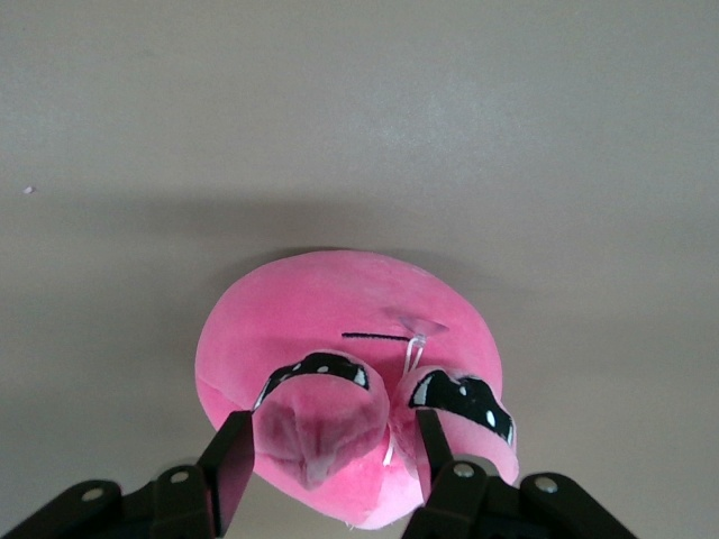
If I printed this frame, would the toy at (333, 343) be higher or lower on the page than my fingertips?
higher
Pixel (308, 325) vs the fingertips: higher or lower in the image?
higher
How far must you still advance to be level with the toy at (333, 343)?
48 mm
